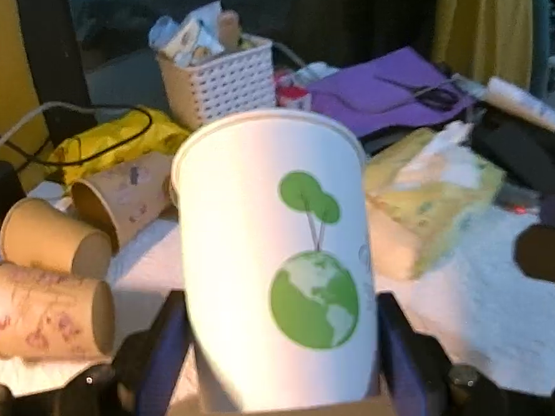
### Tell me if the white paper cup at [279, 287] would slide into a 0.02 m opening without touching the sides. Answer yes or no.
No.

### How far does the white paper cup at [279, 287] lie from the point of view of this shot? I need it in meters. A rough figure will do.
That's 0.09 m.

